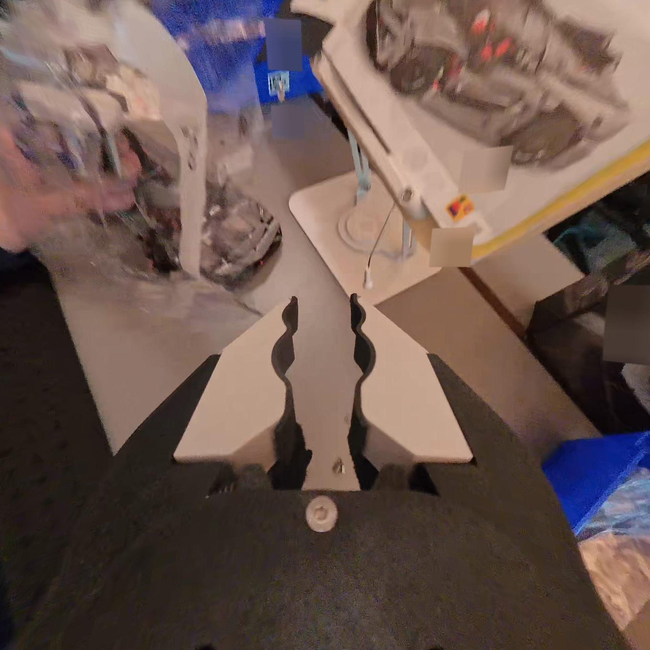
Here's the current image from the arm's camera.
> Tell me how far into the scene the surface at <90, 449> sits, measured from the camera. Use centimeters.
About 27.5cm.
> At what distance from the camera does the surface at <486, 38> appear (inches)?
Around 7.5in.
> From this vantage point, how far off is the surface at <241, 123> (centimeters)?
Depth: 48.8cm.
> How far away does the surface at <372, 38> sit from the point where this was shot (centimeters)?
Looks like 23.6cm.
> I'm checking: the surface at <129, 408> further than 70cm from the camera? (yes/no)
no
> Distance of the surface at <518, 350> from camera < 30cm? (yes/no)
no
